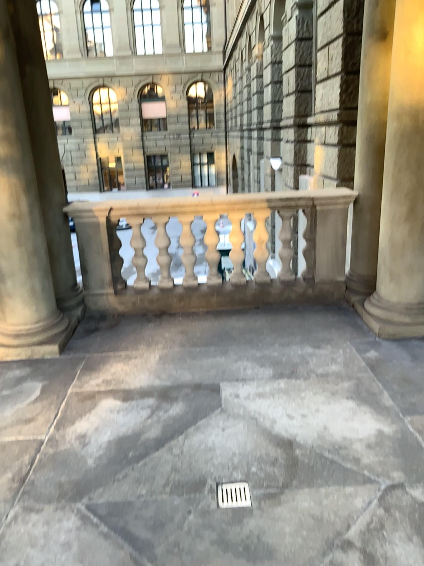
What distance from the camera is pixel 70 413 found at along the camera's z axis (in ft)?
9.14

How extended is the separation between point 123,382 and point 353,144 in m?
2.76

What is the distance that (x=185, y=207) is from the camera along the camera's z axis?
4.18 meters

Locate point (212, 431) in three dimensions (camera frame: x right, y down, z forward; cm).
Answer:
(1, 84, 258)

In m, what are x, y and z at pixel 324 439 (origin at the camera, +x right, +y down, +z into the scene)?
(0.59, 0.85, 2.45)

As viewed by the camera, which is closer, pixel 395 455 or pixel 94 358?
pixel 395 455

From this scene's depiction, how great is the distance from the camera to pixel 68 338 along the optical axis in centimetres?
381

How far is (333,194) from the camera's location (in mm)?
4051

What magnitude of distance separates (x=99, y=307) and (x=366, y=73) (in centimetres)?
305

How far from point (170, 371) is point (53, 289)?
1214 millimetres

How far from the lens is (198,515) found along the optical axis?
79.1 inches

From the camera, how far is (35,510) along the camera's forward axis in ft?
6.74

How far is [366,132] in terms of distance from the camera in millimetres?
4027

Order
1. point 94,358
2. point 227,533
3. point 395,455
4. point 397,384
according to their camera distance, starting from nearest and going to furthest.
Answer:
point 227,533
point 395,455
point 397,384
point 94,358

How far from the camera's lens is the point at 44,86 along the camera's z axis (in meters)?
3.86

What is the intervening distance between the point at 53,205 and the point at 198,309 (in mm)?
1551

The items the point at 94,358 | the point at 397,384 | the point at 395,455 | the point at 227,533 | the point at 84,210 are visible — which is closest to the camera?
the point at 227,533

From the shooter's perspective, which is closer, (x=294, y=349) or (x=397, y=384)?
(x=397, y=384)

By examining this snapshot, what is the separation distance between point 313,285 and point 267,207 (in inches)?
32.6

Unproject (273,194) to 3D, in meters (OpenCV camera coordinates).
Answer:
(0.55, -0.72, 4.13)

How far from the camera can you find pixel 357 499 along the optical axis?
6.68ft

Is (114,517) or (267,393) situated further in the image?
(267,393)

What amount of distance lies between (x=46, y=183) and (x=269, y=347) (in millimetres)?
2255
